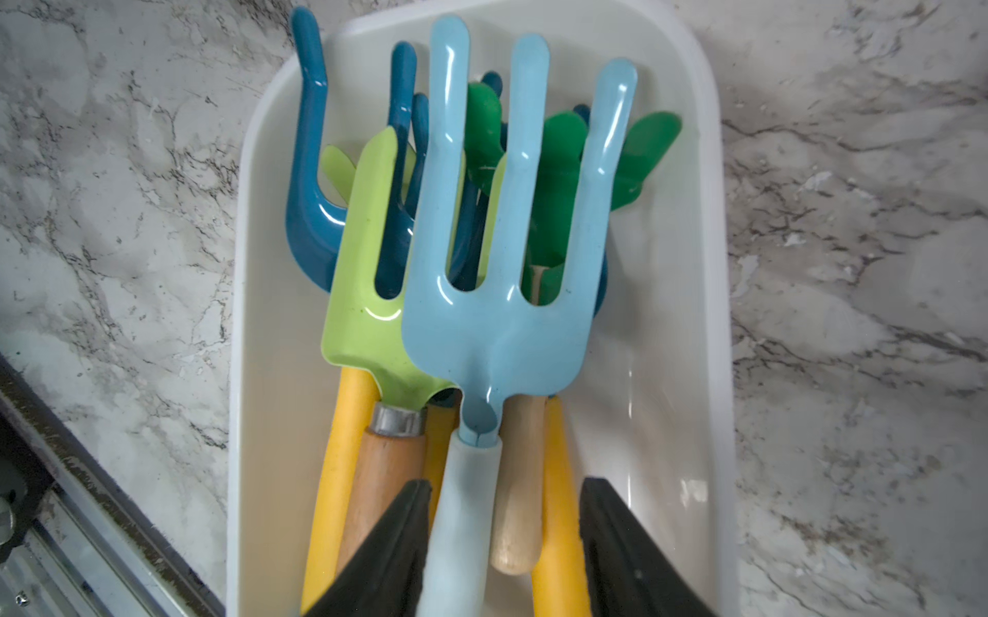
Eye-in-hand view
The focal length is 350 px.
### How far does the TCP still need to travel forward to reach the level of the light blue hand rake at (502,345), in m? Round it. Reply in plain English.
Ignoring sideways offset, the light blue hand rake at (502,345) is ahead of the fingertips along the tool axis by 0.03 m.

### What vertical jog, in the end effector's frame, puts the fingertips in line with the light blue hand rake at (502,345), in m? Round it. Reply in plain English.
The up/down offset of the light blue hand rake at (502,345) from the tool axis, in the gripper's frame, is 0.03 m up.

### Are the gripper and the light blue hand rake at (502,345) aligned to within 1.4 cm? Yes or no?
No

